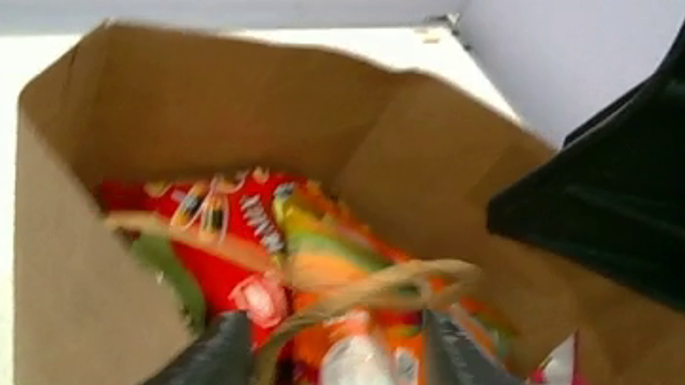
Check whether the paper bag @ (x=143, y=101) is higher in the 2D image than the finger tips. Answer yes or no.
Yes.

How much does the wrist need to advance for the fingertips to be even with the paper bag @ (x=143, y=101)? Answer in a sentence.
For the fingertips to be even with the paper bag @ (x=143, y=101), the arm must advance 13.6 centimeters.

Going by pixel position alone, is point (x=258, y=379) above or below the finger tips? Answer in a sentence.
Point (x=258, y=379) appears below the finger tips in the camera image.

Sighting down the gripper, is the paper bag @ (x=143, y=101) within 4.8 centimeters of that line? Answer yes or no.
No

